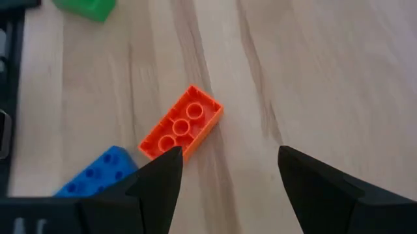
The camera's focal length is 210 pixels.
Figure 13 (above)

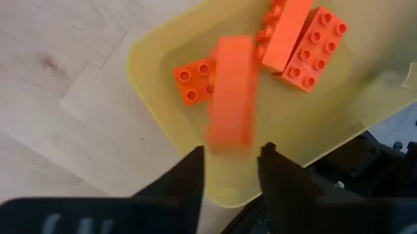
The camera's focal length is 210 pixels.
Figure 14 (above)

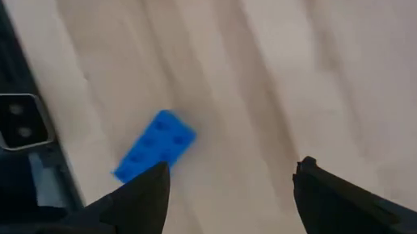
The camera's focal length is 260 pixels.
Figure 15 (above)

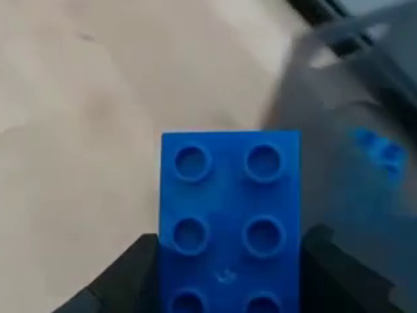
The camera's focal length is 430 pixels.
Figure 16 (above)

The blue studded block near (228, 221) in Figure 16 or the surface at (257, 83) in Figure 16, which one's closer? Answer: the blue studded block near (228, 221) in Figure 16
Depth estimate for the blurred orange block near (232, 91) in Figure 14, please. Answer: 12.9 cm
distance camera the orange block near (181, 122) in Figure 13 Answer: 15.8 cm
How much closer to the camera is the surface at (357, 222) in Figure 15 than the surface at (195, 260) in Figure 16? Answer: 2.8 cm
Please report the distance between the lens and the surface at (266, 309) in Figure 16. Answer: 9.1 cm
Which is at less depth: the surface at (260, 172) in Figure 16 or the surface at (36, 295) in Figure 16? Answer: the surface at (260, 172) in Figure 16
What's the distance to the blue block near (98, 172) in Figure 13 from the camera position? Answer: 15.3 cm
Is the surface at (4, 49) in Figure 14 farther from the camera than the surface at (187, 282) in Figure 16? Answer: yes
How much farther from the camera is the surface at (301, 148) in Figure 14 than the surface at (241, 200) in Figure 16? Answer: 10.1 cm
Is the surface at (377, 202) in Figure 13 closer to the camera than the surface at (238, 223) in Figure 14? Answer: yes
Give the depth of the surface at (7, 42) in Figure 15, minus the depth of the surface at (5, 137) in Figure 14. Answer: 4.1 cm
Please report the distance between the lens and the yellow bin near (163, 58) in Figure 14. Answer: 18.4 cm
